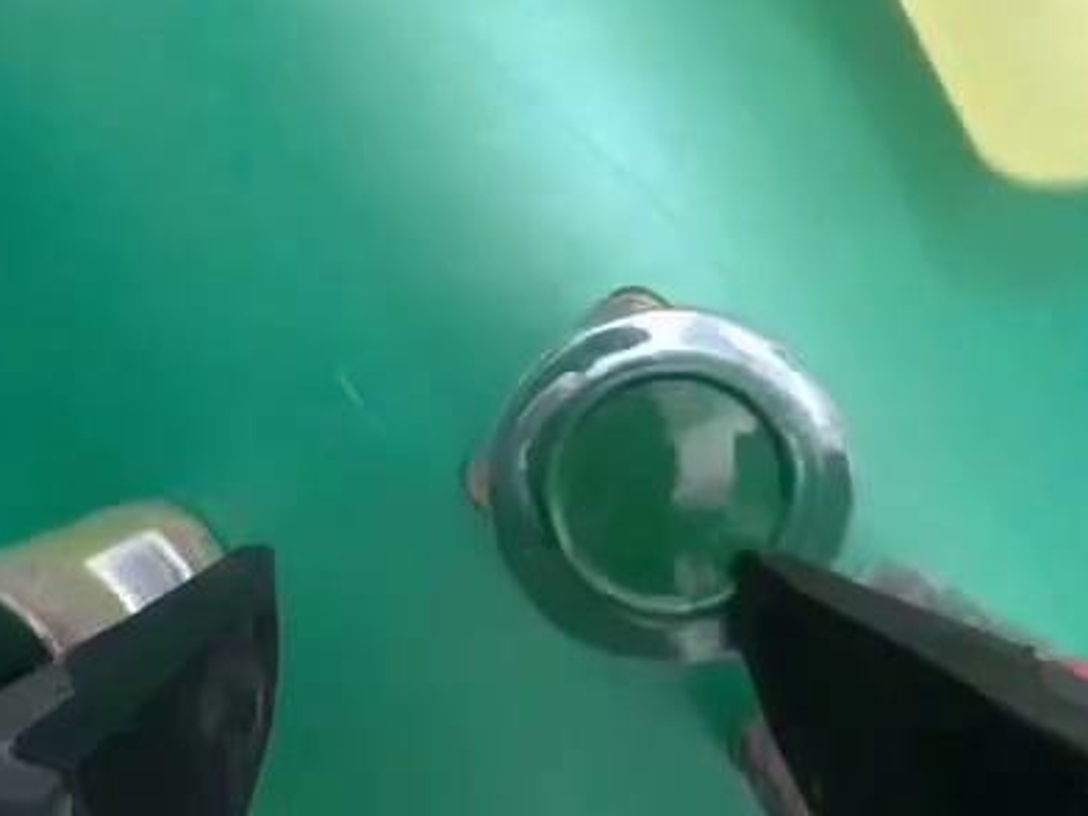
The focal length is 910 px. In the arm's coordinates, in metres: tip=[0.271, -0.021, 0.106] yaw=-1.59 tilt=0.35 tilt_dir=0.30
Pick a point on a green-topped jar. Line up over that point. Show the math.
Green-topped jar: at (670, 478)
Going straight down, the gripper lands at: (529, 583)
Error right in the image ≈ 0.017 m
Error up in the image ≈ 0.013 m
Image right, in the arm's axes = (cos(yaw), sin(yaw)) = (cos(-1.59), sin(-1.59)) = (-0.019, -1.000)
Image up, in the arm's axes = (-sin(yaw), cos(yaw)) = (1.000, -0.019)
Move = error right × image right + error up × image up = 0.017 × (-0.019, -1.000) + 0.013 × (1.000, -0.019) = (0.013, -0.017) m
Goal = tip + move = (0.271, -0.021) + (0.013, -0.017) = (0.284, -0.038) m
Distance to move = √(0.013² + (-0.017)²) = 0.021 m
Already lined up (within 0.02 m)? 0.021 ≥ 0.02, so no
